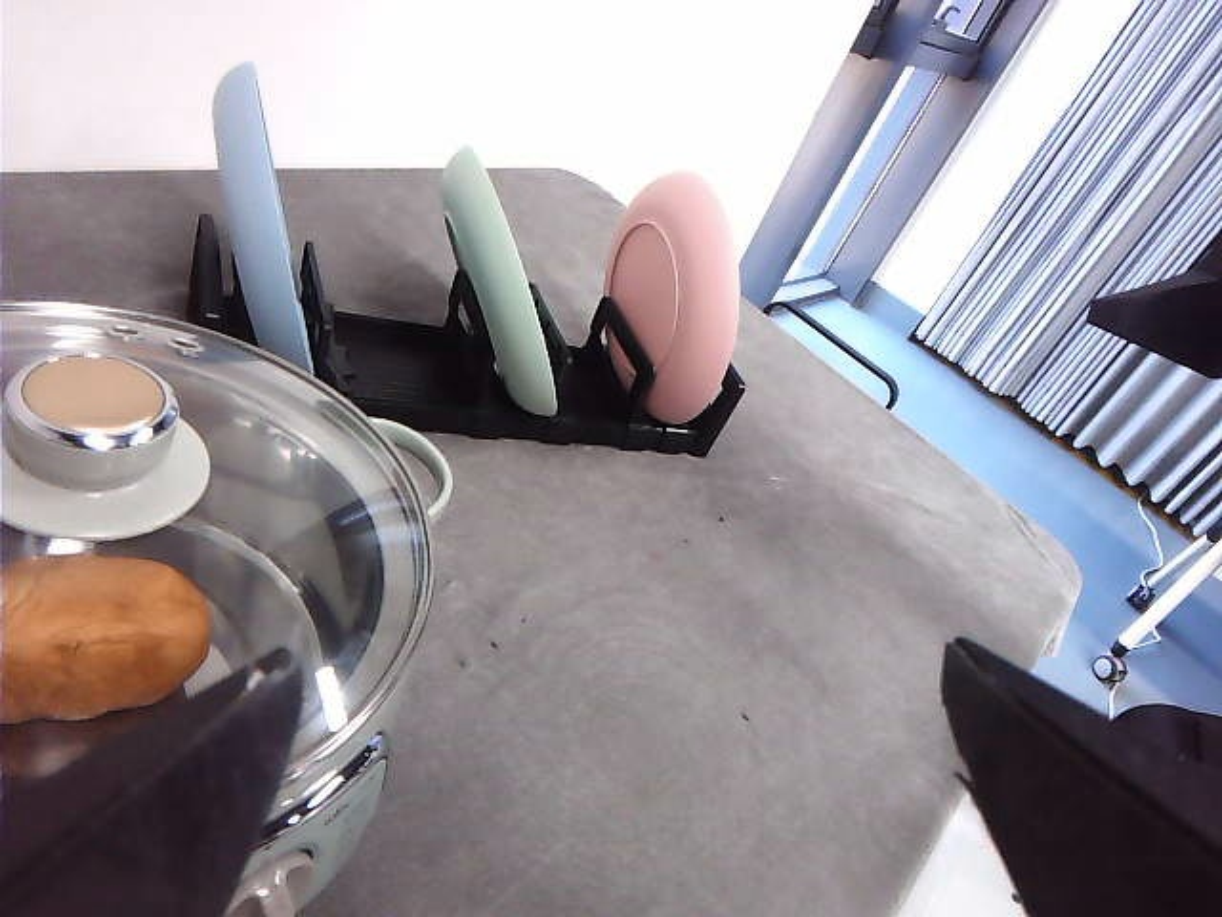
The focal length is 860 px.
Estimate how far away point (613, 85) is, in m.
1.174
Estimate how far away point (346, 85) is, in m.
0.856
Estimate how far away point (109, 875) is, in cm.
8.0
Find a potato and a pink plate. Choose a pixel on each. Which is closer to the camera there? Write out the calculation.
Potato: at (96, 639), depth ≈ 31.5 cm
Pink plate: at (674, 295), depth ≈ 65.0 cm
Depths: 31.5 < 65.0
Closer to the camera: potato
